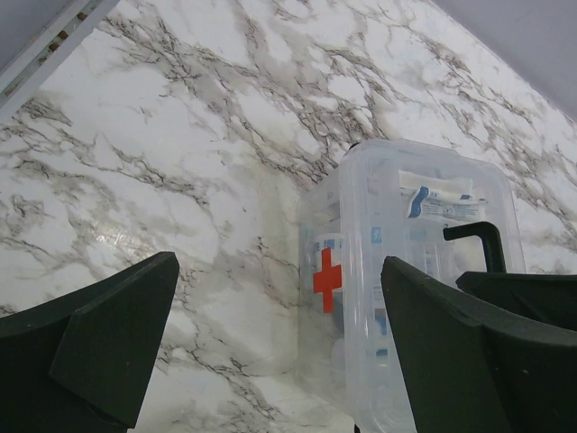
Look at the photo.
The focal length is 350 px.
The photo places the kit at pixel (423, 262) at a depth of two hundred ninety-three millimetres.
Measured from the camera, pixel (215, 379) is three hundred nineteen millimetres away.
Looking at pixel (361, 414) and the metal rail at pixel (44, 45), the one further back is the metal rail at pixel (44, 45).
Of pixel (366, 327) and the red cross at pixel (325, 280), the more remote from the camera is the red cross at pixel (325, 280).
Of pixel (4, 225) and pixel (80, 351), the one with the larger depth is pixel (4, 225).
